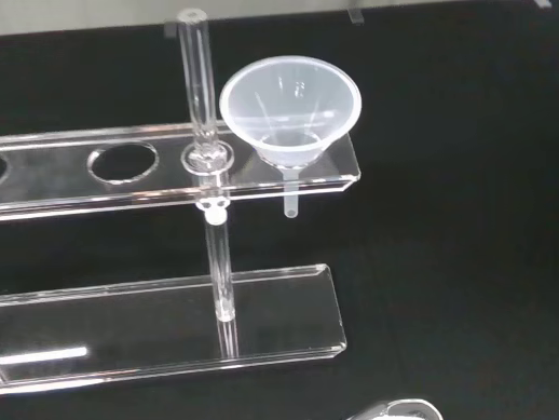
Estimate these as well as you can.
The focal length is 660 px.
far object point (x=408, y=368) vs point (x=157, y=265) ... point (x=157, y=265)
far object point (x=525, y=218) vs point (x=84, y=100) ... point (x=84, y=100)
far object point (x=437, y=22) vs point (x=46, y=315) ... point (x=437, y=22)
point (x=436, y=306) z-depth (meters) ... 0.585
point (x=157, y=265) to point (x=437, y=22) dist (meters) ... 0.581
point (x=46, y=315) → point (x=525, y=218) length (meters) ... 0.465
